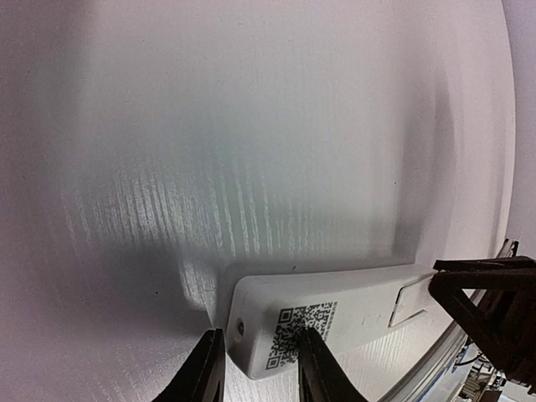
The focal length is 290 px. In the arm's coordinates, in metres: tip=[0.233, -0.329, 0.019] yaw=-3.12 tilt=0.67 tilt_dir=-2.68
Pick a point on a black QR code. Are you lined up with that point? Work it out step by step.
Black QR code: at (316, 316)
Spot straight below the gripper: (259, 343)
Error right in the image ≈ 0.021 m
Error up in the image ≈ 0.007 m
Image right, in the arm's axes = (cos(yaw), sin(yaw)) = (cos(-3.12), sin(-3.12)) = (-1.000, -0.022)
Image up, in the arm's axes = (-sin(yaw), cos(yaw)) = (0.022, -1.000)
Move = error right · image right + error up · image up = 0.021 · (-1.000, -0.022) + 0.007 · (0.022, -1.000) = (-0.021, -0.007) m
Goal = tip + move = (0.233, -0.329) + (-0.021, -0.007) = (0.212, -0.336) m
Distance to move = √((-0.021)² + (-0.007)²) = 0.022 m
Lined up (within 0.02 m)? 0.022 ≥ 0.02, so no
